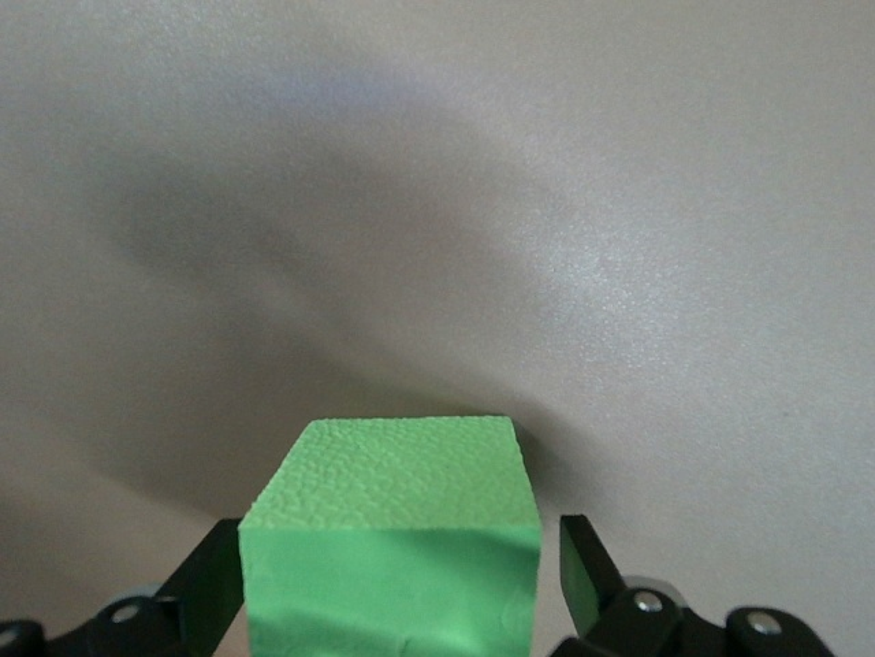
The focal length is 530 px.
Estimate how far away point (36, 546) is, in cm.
17.1
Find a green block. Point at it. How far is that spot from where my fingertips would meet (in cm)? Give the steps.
Where the fingertips would meet: at (405, 523), depth ≈ 16.4 cm
Green block: at (390, 539), depth ≈ 10.3 cm
Ahead = object depth − fingertip depth = 10.3 − 16.4 = -6.1 cm
Right of the fingertips ≈ 0.1 cm
Down from the fingertips ≈ -1.9 cm
Straight-line distance = √(ahead² + right² + down²) = √((-6.1)² + 0.1² + (-1.9)²) = 6.4 cm
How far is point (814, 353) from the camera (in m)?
0.154
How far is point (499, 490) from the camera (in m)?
0.116
